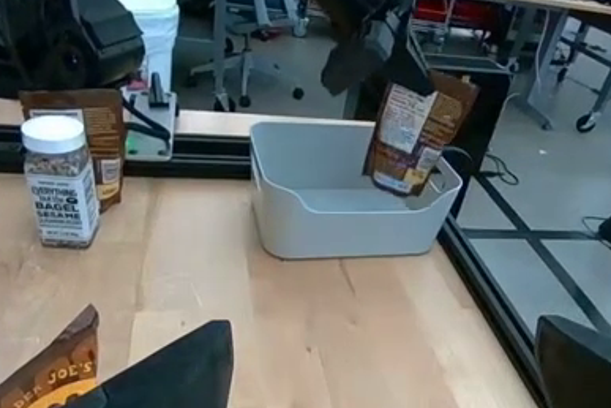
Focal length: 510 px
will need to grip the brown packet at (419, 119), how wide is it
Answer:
Close to 7.0cm.
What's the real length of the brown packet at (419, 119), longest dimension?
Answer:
It's 12.2cm long.
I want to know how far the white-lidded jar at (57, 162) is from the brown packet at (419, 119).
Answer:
Somewhere around 31.1cm.
